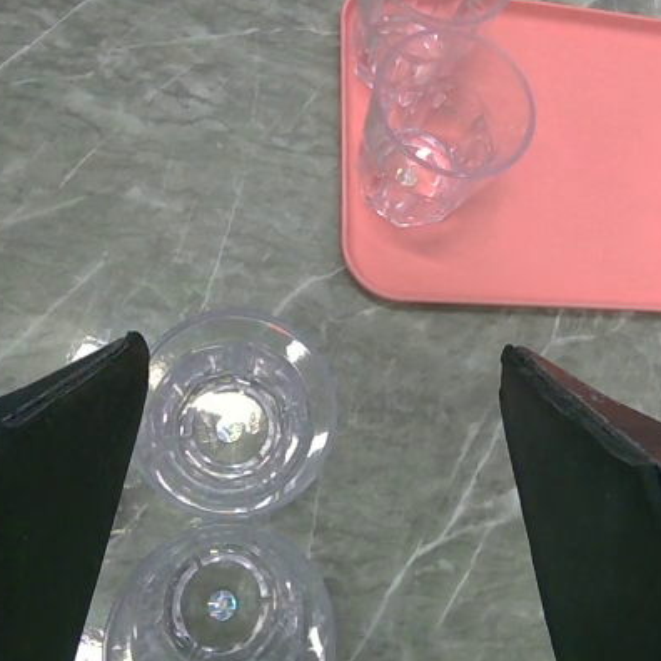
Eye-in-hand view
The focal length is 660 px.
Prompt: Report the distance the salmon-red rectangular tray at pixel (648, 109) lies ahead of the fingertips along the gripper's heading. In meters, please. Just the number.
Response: 0.305

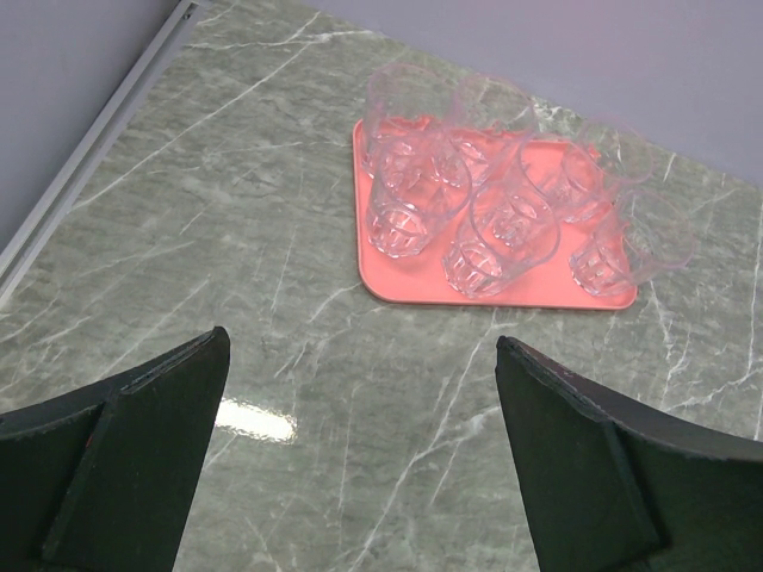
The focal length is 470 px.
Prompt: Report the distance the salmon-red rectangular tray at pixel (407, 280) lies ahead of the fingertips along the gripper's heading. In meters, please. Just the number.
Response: 0.209

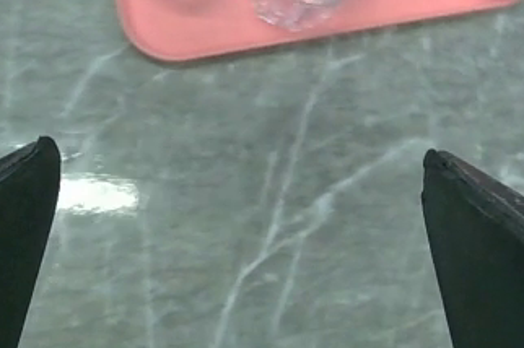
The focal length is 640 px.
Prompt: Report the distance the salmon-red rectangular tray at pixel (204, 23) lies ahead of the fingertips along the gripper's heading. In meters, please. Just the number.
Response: 0.217

